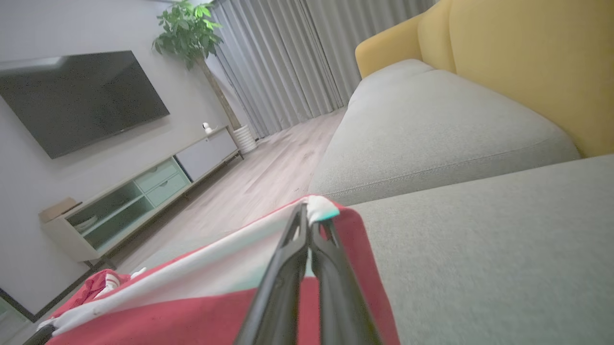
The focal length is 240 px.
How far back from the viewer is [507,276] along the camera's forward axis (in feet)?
0.624

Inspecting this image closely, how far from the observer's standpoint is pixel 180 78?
2.912m

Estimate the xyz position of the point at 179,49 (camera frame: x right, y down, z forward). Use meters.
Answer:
(-1.548, -1.740, 2.803)

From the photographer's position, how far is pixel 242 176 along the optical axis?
95.46 inches

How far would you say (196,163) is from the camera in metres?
2.478

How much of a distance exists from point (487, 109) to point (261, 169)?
2029 mm

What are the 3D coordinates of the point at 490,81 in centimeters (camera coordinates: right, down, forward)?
(62.4, -37.9, 78.3)

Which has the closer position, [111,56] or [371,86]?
[371,86]

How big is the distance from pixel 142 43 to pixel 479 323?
140.65 inches

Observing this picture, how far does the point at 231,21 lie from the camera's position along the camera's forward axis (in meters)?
3.366

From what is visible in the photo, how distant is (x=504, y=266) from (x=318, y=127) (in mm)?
2899

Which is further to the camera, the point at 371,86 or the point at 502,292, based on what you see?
the point at 371,86

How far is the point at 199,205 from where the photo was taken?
2.191m

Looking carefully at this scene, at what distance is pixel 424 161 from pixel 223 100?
334.2 centimetres

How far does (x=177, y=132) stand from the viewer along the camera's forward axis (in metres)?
2.727

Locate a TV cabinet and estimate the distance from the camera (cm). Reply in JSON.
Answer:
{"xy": [139, 201], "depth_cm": 200.9}

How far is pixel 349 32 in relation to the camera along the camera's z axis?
3090 mm

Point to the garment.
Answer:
[192, 311]

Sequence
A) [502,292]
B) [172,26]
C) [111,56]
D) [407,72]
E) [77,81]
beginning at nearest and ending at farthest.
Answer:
[502,292] < [407,72] < [77,81] < [111,56] < [172,26]
